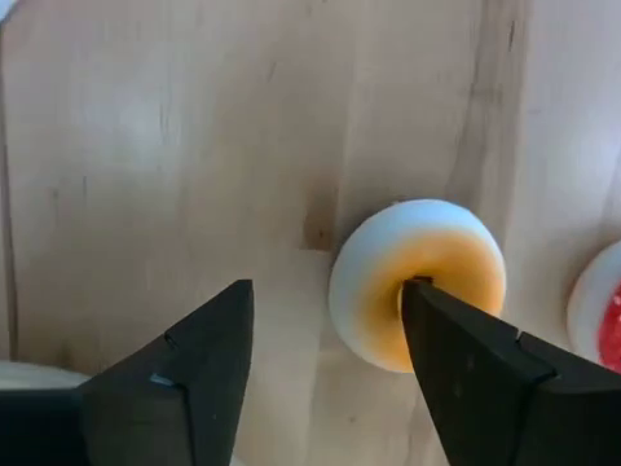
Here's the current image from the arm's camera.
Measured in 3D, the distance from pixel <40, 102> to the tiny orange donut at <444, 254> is 106 millimeters.
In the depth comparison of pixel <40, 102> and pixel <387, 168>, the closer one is pixel <40, 102>.
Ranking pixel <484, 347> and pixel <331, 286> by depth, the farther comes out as pixel <331, 286>.
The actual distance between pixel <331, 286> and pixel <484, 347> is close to 53 millimeters.
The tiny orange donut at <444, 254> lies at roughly 109 millimeters from the camera.
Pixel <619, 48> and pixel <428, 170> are 66 millimeters apart.
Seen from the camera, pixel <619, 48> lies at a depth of 124 millimeters.
